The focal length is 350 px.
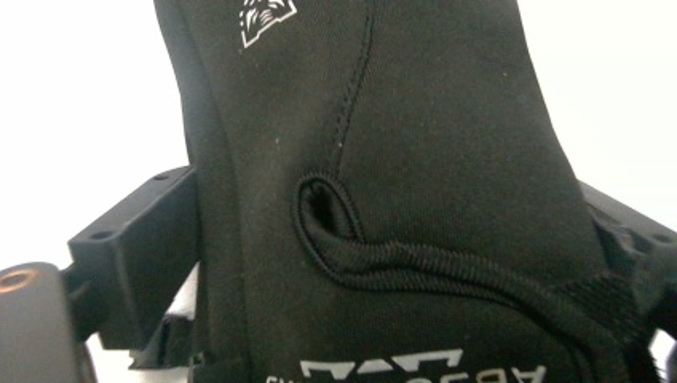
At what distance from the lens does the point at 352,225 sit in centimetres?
6.6

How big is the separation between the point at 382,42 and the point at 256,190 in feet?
0.142

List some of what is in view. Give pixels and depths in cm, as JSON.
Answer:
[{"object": "black glove", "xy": [384, 144], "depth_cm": 6.8}]

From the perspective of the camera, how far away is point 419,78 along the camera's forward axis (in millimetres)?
70

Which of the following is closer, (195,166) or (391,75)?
(391,75)

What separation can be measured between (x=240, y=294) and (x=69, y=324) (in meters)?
0.034

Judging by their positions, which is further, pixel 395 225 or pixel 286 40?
pixel 286 40

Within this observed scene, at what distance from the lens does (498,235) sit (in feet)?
0.205

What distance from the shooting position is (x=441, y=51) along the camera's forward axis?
0.071 meters

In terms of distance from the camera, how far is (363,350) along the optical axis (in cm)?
6.2

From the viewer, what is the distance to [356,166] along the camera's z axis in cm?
6.8

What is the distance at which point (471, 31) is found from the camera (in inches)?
2.87

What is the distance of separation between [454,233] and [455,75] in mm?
32

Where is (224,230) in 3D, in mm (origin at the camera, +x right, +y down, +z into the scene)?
(-29, 10, 90)

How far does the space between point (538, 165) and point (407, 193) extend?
0.084 feet

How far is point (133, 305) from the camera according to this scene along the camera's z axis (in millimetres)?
74

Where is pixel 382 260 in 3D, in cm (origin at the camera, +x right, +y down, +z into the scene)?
(0.8, 1.3, 6.3)
